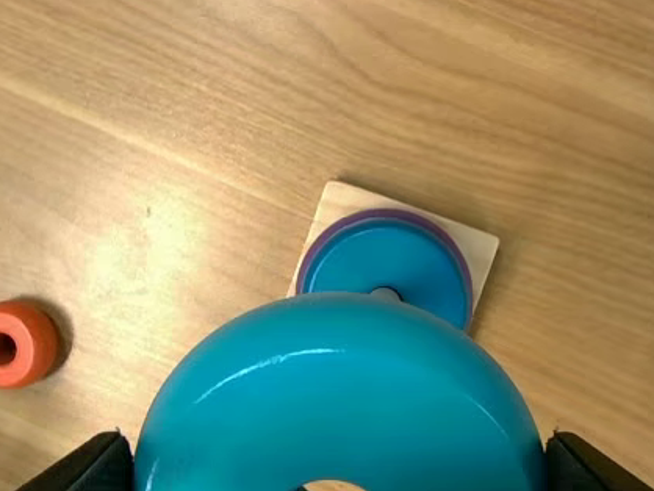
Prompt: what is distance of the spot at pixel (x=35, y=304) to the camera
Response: 315 mm.

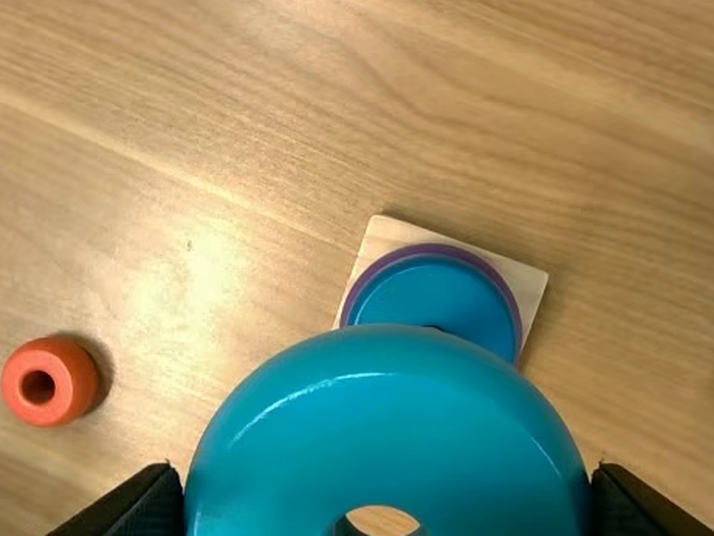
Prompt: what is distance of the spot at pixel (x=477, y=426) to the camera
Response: 82 mm.

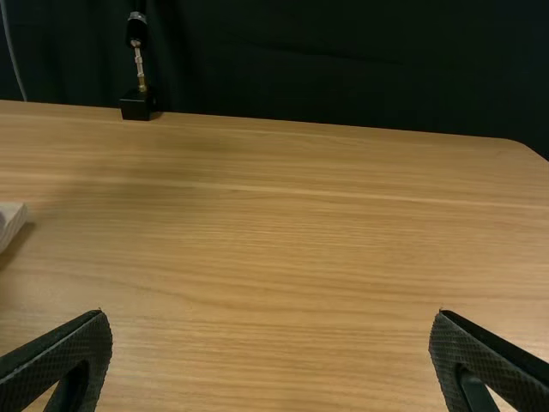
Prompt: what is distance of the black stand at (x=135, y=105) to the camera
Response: 550 mm.

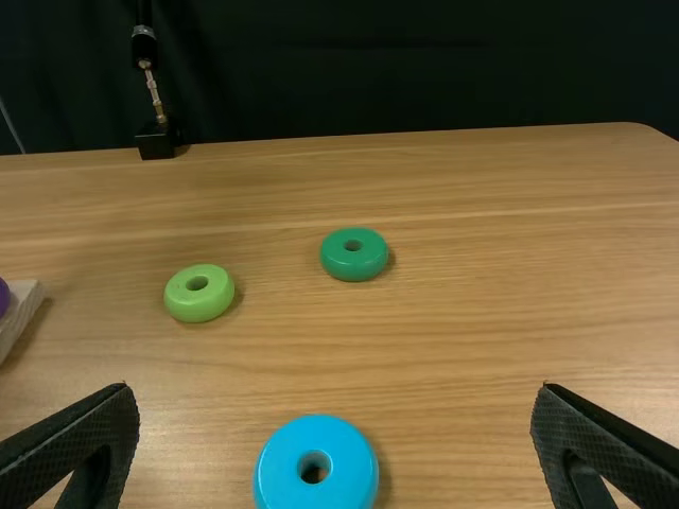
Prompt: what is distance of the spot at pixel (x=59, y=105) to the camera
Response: 688 mm.

